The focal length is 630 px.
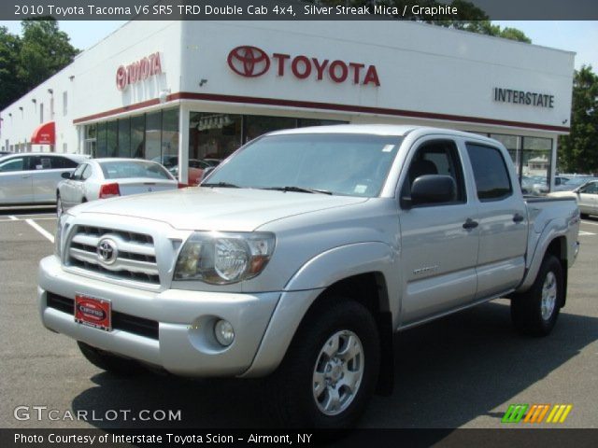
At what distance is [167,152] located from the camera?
1998 centimetres

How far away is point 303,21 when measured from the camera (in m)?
19.8

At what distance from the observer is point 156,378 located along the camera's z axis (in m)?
4.75

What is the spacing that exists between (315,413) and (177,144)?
16.3m

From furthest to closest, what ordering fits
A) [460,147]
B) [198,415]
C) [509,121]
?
1. [509,121]
2. [460,147]
3. [198,415]

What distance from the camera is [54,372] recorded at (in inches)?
188

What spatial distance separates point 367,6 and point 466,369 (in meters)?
41.9

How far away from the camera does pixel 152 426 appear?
12.8 ft

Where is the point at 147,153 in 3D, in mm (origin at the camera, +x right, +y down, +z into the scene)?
(-5191, -2412, 21656)

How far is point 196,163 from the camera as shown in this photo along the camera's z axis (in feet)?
62.6

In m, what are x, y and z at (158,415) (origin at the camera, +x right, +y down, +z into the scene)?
(-0.90, 1.23, 4.07)

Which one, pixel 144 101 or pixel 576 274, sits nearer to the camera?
pixel 576 274

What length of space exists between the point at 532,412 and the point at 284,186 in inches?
91.2

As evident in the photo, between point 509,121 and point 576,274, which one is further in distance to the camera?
point 509,121

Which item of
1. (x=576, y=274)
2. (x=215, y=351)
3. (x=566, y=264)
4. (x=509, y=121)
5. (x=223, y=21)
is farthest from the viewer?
(x=509, y=121)

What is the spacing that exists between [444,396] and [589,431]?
0.97 metres

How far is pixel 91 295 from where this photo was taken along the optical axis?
3602 mm

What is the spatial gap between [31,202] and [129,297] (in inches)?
607

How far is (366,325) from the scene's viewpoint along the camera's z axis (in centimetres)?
387

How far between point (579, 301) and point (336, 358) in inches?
219

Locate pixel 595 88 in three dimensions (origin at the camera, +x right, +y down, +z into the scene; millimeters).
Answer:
(21059, -9650, 44969)

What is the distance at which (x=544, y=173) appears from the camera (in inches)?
1123

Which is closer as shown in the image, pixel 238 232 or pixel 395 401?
pixel 238 232
